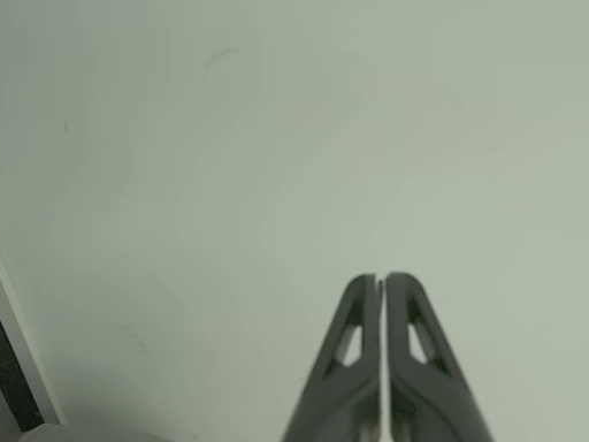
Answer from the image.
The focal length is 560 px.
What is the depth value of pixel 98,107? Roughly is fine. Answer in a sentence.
The picture puts pixel 98,107 at a depth of 62 cm.
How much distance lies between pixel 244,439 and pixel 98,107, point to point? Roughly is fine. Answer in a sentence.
From pixel 244,439 to pixel 98,107 it is 51 cm.
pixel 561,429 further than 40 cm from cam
yes
